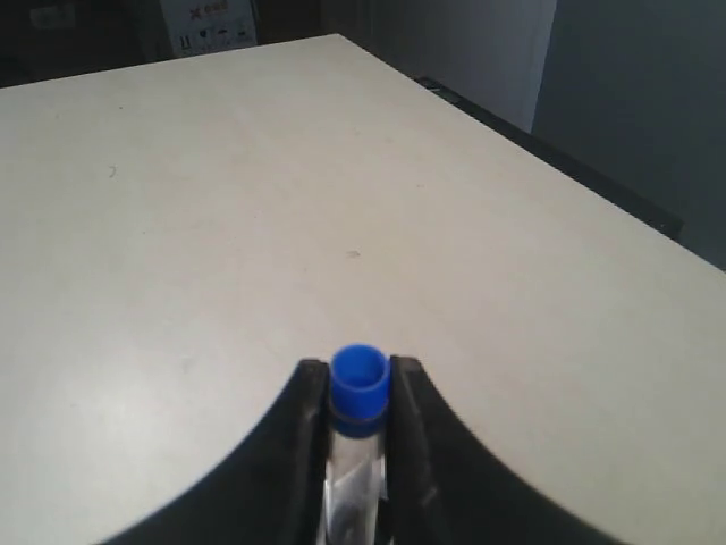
<question>Give me the range from the camera to the blue-capped tube.</question>
<answer>It's about 107 millimetres away.</answer>
<question>Shift needed to aim at the blue-capped tube, excluding any forward motion?</question>
<answer>Approximately 0 millimetres to the right and 9 millimetres up.</answer>
